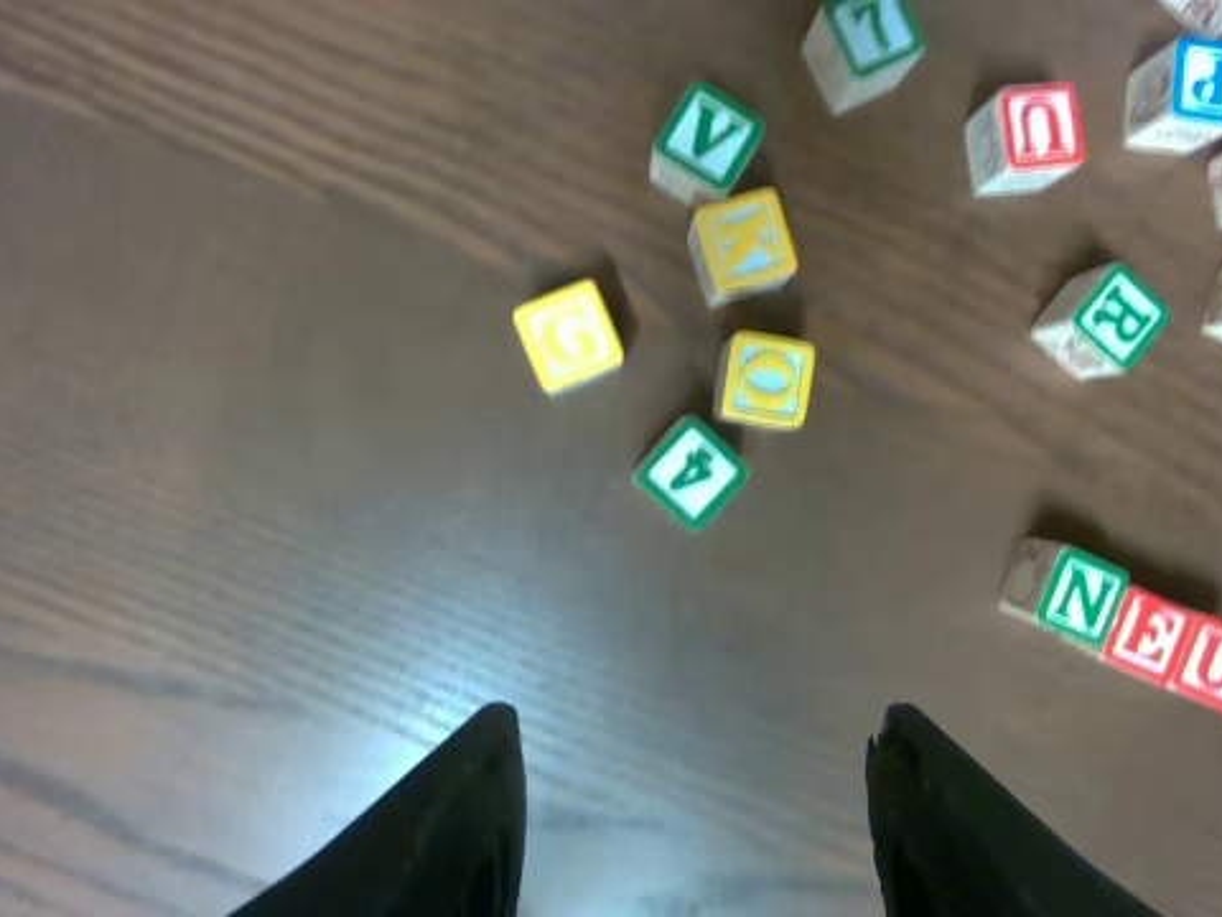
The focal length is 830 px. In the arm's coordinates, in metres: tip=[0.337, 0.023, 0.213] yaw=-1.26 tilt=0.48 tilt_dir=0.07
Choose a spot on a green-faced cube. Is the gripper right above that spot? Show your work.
Green-faced cube: pixel (693, 469)
Where the gripper would land: (617, 556)
Offset right in the image ≈ 0.025 m
Offset up in the image ≈ 0.033 m
Image right, in the arm's axes = (cos(yaw), sin(yaw)) = (cos(-1.26), sin(-1.26)) = (0.306, -0.952)
Image up, in the arm's axes = (-sin(yaw), cos(yaw)) = (0.952, 0.306)
Move = offset right * image right + offset up * image up = 0.025 * (0.306, -0.952) + 0.033 * (0.952, 0.306) = (0.039, -0.014) m
New position = tip + move = (0.337, 0.023) + (0.039, -0.014) = (0.376, 0.009) m
Length of the move = sqrt(0.039^2 + (-0.014)^2) = 0.041 m
Lined up (within 0.02 m)? 0.041 >= 0.02, so no
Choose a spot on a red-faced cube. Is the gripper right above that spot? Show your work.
Red-faced cube: pixel (1213, 676)
Where the gripper would land: (617, 556)
Offset right in the image ≈ 0.222 m
Offset up in the image ≈ -0.043 m
Image right, in the arm's axes = (cos(yaw), sin(yaw)) = (cos(-1.26), sin(-1.26)) = (0.306, -0.952)
Image up, in the arm's axes = (-sin(yaw), cos(yaw)) = (0.952, 0.306)
Move = offset right * image right + offset up * image up = 0.222 * (0.306, -0.952) + (-0.043) * (0.952, 0.306) = (0.027, -0.225) m
New position = tip + move = (0.337, 0.023) + (0.027, -0.225) = (0.364, -0.202) m
Length of the move = sqrt(0.027^2 + (-0.225)^2) = 0.227 m
Lined up (within 0.02 m)? 0.227 >= 0.02, so no
